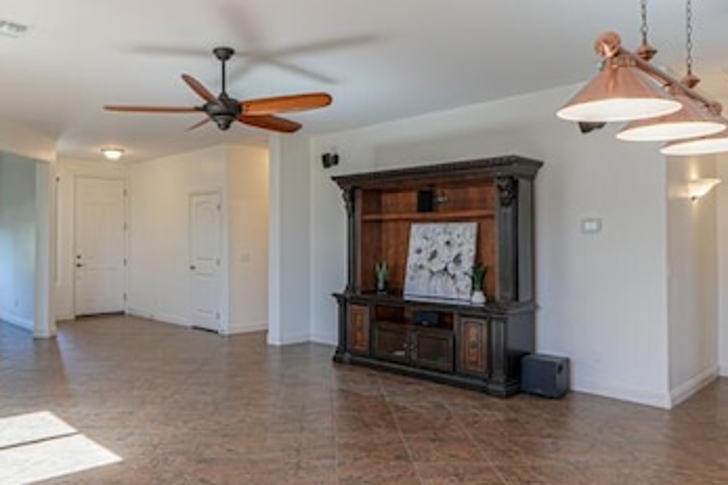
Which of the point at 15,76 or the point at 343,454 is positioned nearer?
the point at 343,454

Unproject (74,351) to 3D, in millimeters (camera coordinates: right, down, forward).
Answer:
(-3390, 1274, 6922)

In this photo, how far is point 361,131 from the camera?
24.2 feet

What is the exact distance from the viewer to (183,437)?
405 cm

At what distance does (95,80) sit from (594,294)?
15.2 ft

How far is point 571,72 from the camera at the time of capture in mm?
5250

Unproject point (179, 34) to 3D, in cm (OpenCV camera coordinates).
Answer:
(-120, -135, 390)

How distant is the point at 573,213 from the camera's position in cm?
579

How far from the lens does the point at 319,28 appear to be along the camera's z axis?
12.9 ft

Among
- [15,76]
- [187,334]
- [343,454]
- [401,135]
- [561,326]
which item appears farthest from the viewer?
[187,334]

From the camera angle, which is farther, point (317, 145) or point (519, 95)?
point (317, 145)

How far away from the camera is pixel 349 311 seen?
671 centimetres

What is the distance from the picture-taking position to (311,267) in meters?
7.95

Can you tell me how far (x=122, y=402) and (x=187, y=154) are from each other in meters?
5.12

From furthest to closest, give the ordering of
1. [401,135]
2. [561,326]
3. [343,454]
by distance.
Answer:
[401,135]
[561,326]
[343,454]

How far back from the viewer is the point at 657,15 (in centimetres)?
402

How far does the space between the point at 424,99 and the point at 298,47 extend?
2.02 m

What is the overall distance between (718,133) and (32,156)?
709 cm

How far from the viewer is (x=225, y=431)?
4.23 m

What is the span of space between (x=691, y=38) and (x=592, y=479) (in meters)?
2.93

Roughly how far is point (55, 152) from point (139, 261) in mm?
2732

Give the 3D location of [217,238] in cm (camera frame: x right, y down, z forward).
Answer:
(-212, -6, 871)
